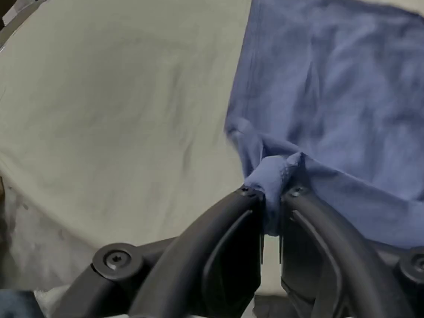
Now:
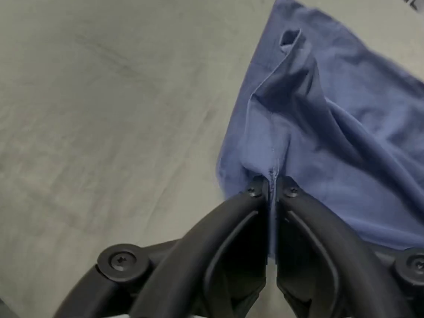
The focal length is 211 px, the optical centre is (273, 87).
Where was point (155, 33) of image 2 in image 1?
[185, 24]
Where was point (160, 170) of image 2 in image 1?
[208, 79]
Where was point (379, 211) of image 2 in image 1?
[367, 81]
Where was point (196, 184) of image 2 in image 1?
[231, 80]
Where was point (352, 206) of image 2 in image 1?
[341, 78]
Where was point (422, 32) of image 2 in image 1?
out of view
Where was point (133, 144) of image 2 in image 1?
[189, 72]
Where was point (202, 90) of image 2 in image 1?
[223, 40]
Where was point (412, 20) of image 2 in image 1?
out of view
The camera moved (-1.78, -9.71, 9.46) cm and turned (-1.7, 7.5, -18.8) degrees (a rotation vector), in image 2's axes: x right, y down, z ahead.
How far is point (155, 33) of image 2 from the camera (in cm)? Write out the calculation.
Match in image 1: (185, 24)
Lens distortion: too large to triangulate
Depth by eye ≈ 17.6 cm
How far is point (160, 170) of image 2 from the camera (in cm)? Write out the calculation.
Match in image 1: (208, 79)
Lens distortion: too large to triangulate
Depth by eye ≈ 11.9 cm
